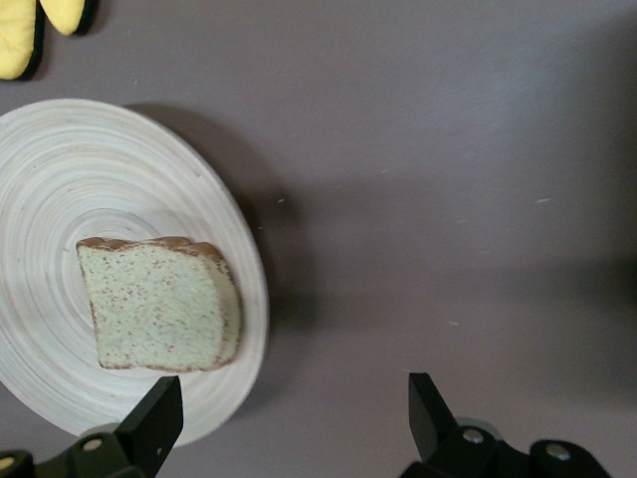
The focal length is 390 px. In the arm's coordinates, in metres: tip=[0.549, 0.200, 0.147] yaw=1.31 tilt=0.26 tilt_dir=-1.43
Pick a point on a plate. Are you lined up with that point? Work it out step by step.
Plate: at (90, 168)
Spot straight below the gripper: (350, 274)
Gap right in the picture ≈ -0.210 m
Gap up in the picture ≈ 0.085 m
Picture right, in the arm's axes = (cos(yaw), sin(yaw)) = (cos(1.31), sin(1.31)) = (0.258, 0.966)
Picture up, in the arm's axes = (-sin(yaw), cos(yaw)) = (-0.966, 0.258)
Move = gap right × picture right + gap up × picture up = -0.210 × (0.258, 0.966) + 0.085 × (-0.966, 0.258) = (-0.136, -0.181) m
Goal = tip + move = (0.549, 0.200) + (-0.136, -0.181) = (0.413, 0.019) m
Length of the move = √((-0.136)² + (-0.181)²) = 0.226 m
Lined up (within 0.02 m)? 0.226 ≥ 0.02, so no
